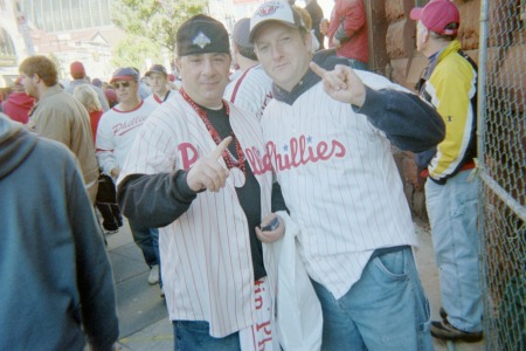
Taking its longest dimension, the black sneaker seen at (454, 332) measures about 0.27 m.
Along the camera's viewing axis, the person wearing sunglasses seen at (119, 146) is 4.46 m out.
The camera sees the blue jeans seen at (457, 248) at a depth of 3.26 m.
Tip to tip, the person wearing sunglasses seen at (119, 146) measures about 1.55 m.
